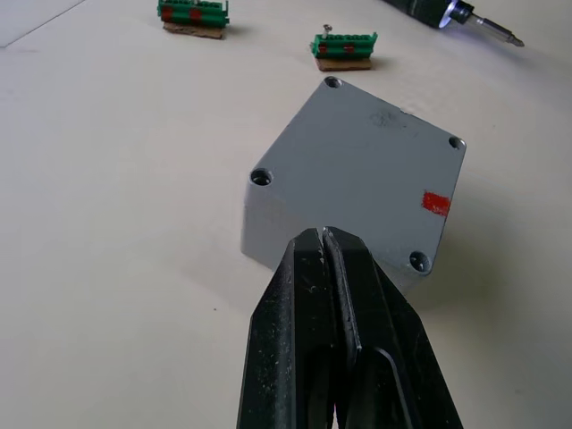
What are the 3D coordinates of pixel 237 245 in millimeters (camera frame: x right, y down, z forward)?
(-24, 15, 171)

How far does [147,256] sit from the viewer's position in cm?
16.0

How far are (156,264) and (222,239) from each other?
0.032 m

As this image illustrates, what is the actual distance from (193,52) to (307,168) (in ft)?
0.526

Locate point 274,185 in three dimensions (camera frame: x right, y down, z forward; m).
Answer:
(-0.004, -0.010, 0.126)

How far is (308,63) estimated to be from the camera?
0.838ft

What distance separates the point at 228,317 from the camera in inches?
5.97

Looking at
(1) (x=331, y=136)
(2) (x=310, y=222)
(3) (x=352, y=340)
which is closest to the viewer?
(3) (x=352, y=340)

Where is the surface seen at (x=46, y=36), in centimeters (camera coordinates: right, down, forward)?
(-15.5, -11.5, 22.4)

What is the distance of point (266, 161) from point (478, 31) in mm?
298

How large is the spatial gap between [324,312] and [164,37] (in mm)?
248

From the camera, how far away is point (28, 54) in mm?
212

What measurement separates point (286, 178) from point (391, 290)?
0.225 ft

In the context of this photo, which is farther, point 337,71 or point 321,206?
point 337,71

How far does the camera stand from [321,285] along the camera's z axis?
0.068 m

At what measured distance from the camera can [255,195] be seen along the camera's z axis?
12.8 centimetres

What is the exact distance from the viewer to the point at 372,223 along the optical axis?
0.125 meters

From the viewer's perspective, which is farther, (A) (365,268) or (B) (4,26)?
(B) (4,26)

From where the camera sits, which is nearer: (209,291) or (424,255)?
(424,255)

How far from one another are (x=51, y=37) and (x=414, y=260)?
0.841 feet

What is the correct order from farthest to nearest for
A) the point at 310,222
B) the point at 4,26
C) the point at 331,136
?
the point at 4,26
the point at 331,136
the point at 310,222

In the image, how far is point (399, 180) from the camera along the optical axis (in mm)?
139

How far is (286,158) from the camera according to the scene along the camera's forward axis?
13.4 centimetres
